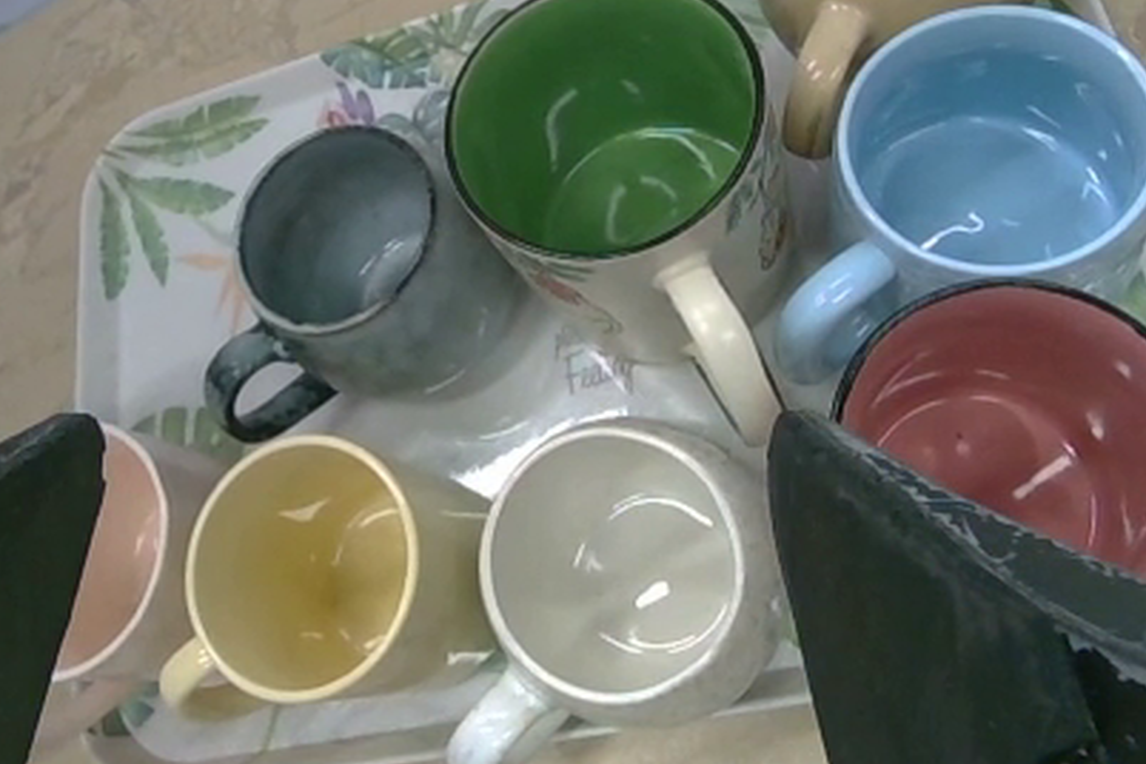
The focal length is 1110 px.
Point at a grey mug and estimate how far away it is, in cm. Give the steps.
Location: (343, 249)
Opposite edges: (248, 188), (401, 394)
Size in the image = sqrt((401 - 248)**2 + (394 - 188)**2) = 257 px
True size ~ 9.4 cm
Depth = focal length * true size / size in the image = 1110 * 9.4 / 257 = 40.6 cm
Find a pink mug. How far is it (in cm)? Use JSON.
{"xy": [1027, 397], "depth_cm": 32.4}
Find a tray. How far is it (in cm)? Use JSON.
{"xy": [158, 283], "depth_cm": 52.4}
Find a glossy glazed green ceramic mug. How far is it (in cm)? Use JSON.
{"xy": [614, 149], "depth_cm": 43.0}
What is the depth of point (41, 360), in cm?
53.8
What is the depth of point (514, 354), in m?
0.442
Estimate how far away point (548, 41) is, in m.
0.379
